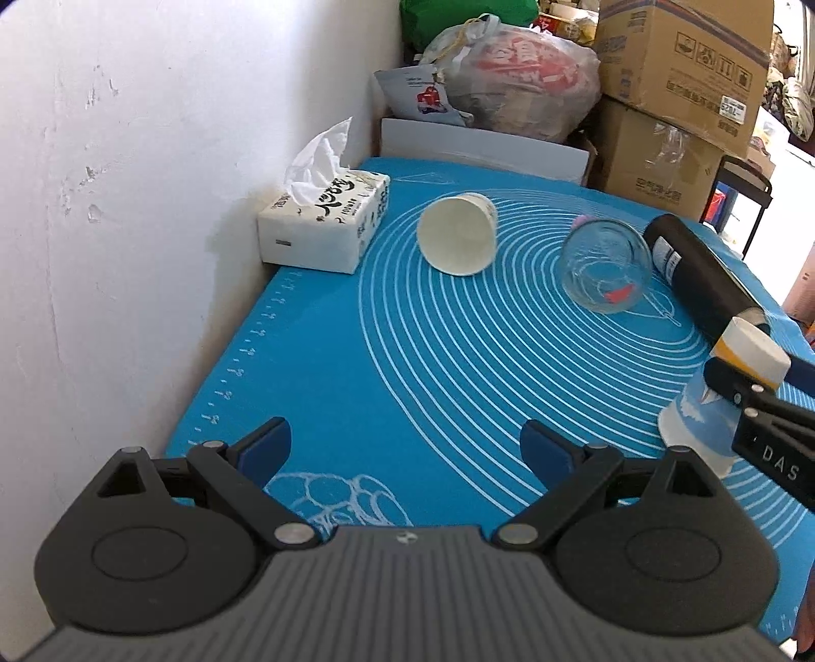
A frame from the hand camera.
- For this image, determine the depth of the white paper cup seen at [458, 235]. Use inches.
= 12.1
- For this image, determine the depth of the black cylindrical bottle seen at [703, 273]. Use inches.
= 11.6
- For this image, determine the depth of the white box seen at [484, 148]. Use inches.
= 22.8
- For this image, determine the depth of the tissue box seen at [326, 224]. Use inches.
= 11.5
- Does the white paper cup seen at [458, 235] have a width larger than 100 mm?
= No.
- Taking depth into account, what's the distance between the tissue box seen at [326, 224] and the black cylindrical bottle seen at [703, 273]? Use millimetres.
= 359
